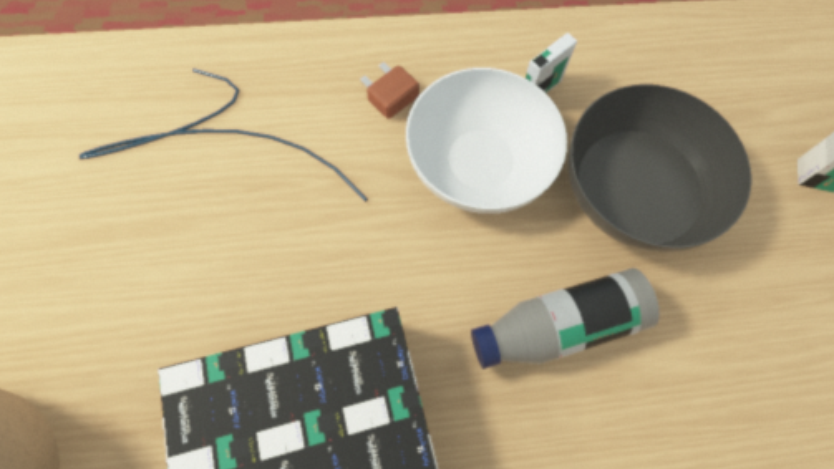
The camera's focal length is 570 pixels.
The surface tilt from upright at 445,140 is 63°.
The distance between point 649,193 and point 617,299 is 12.7 cm.
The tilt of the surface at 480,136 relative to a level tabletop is 3°.
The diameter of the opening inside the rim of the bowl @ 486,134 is 12.7 cm.
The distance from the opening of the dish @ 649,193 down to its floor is 4.7 cm.
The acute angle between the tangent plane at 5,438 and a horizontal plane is 86°.
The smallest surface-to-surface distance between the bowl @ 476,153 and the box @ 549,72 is 0.5 cm.
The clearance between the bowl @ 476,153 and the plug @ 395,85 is 2.3 cm.
